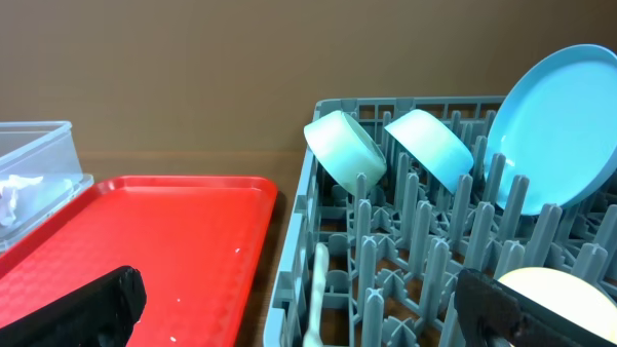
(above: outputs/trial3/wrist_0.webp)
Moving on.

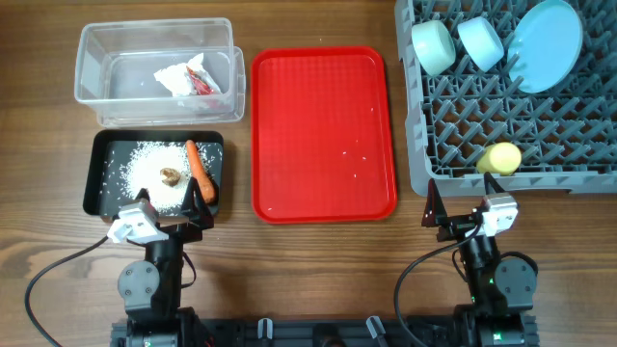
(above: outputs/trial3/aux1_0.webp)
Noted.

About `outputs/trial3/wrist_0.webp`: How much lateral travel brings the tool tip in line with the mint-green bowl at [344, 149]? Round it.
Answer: 5 centimetres to the right, more or less.
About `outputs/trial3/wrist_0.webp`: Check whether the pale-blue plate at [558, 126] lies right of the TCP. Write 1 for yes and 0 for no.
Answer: 1
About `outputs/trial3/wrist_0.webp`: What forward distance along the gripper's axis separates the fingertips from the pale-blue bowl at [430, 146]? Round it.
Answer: It's 27 centimetres.
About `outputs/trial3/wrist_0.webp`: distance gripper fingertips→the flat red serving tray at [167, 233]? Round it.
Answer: About 37 centimetres.
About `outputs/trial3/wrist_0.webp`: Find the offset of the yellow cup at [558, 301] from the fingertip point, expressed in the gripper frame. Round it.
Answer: Move 13 centimetres to the right, 6 centimetres down and 5 centimetres forward.
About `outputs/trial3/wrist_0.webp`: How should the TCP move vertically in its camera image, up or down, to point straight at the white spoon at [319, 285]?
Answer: It has to go down to point at the white spoon at [319, 285].
